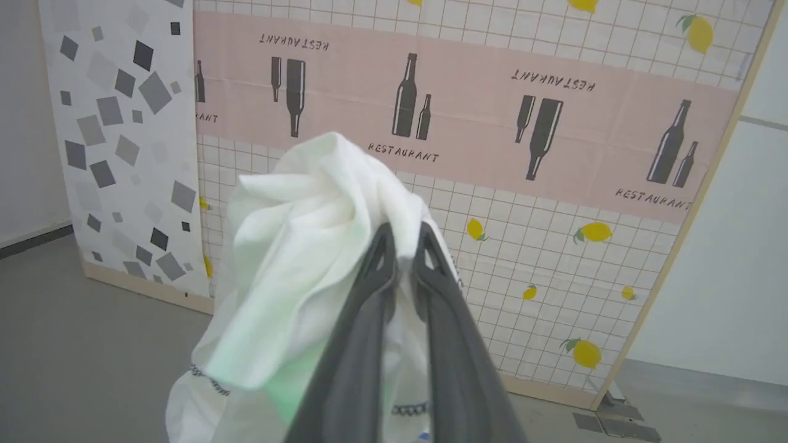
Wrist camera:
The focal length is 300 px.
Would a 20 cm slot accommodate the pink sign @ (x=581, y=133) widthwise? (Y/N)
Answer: N
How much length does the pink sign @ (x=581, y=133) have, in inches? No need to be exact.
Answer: 48 in
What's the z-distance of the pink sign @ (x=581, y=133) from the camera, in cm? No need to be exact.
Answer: 65 cm
